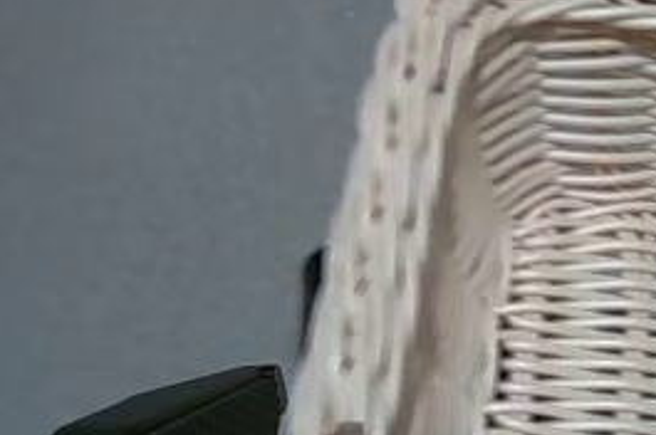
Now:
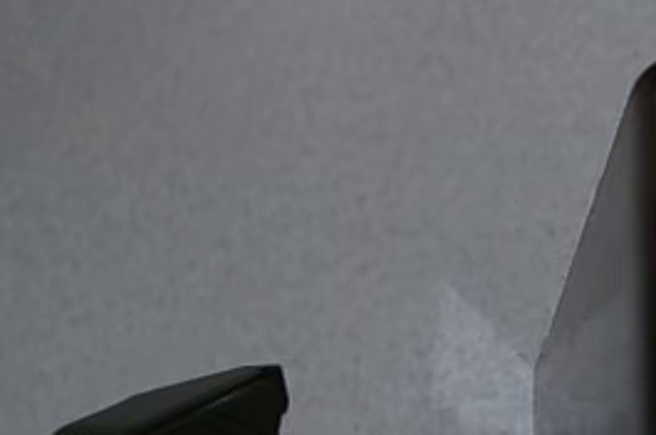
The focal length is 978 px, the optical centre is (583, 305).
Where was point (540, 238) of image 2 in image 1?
hidden
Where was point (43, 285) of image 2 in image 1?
out of view
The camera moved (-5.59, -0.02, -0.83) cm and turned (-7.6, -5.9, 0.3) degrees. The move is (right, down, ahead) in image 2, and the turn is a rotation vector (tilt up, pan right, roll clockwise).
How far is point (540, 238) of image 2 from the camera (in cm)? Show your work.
Match in image 1: hidden, so can't triangulate
Depth by eye ≈ 57.8 cm
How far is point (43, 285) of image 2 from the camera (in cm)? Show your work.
Match in image 1: out of view, so can't triangulate
Depth by eye ≈ 58.9 cm
